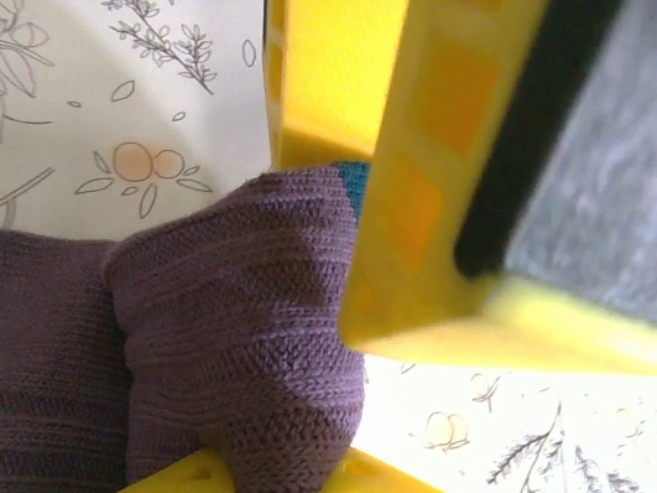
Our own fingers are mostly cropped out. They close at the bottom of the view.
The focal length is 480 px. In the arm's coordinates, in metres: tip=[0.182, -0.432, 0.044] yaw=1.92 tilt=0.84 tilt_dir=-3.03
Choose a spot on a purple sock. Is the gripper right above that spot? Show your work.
Purple sock: at (239, 322)
Spot straight below the gripper: (277, 474)
Error right in the picture ≈ -0.012 m
Error up in the picture ≈ 0.023 m
Picture right, in the arm's axes = (cos(yaw), sin(yaw)) = (cos(1.92), sin(1.92)) = (-0.342, 0.940)
Picture up, in the arm's axes = (-sin(yaw), cos(yaw)) = (-0.940, -0.342)
Move = error right × picture right + error up × picture up = -0.012 × (-0.342, 0.940) + 0.023 × (-0.940, -0.342) = (-0.018, -0.019) m
Goal = tip + move = (0.182, -0.432) + (-0.018, -0.019) = (0.164, -0.451) m
Length of the move = √((-0.018)² + (-0.019)²) = 0.026 m
Lined up (within 0.02 m)? 0.026 ≥ 0.02, so no
